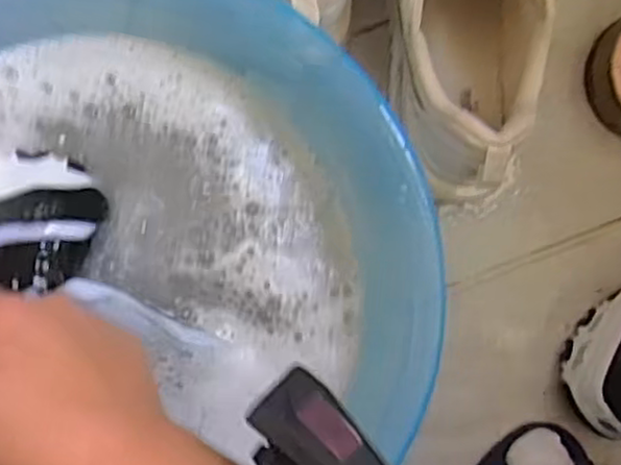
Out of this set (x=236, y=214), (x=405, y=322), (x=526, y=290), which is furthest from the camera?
(x=526, y=290)

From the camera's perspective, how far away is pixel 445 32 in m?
0.57

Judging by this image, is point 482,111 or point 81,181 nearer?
point 81,181

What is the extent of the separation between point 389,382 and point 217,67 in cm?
22.8

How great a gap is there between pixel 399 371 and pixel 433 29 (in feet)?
0.90

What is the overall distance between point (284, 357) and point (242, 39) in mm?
208

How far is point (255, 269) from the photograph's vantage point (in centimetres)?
48.7

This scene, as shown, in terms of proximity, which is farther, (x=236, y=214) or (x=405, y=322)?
(x=236, y=214)

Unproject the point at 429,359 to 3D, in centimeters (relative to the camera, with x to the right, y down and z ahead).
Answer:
(7.0, 7.5, 43.3)

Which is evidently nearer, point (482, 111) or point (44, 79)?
point (44, 79)

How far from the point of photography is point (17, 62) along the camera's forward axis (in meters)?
0.47

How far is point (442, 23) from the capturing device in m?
0.57

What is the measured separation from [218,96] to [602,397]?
334mm

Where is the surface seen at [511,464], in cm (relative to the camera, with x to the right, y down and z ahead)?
(14.5, 16.7, 52.7)

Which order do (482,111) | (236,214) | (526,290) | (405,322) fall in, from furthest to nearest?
(526,290) → (482,111) → (236,214) → (405,322)

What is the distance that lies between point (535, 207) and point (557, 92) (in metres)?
0.09

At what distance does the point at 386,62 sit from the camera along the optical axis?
54.3 cm

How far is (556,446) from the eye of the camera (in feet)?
1.75

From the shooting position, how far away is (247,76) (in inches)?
19.10

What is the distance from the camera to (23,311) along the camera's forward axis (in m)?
0.32

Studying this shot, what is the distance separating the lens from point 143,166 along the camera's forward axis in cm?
47.6

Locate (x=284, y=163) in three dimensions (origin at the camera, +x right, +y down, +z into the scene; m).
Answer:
(-0.017, -0.046, 0.493)

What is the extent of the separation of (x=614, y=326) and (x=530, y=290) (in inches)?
3.01
